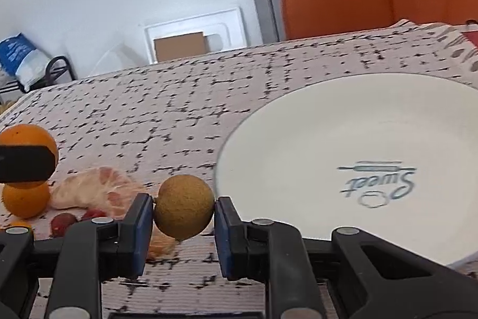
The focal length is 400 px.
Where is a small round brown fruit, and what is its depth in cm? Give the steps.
Pixel: (185, 198)
Endpoints: (177, 239), (191, 175)
Size in the image = sqrt((191 - 177)^2 + (239 - 175)^2) = 66 px
Physical size: about 2.2 cm
Distance = focal length * physical size / size in the image = 400 * 2.2 / 66 = 13.3 cm
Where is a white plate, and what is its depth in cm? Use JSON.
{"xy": [423, 162], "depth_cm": 23.4}
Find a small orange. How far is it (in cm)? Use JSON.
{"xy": [26, 202], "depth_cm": 30.2}
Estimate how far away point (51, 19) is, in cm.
195.6
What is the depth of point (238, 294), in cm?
19.6
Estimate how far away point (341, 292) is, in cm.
7.4
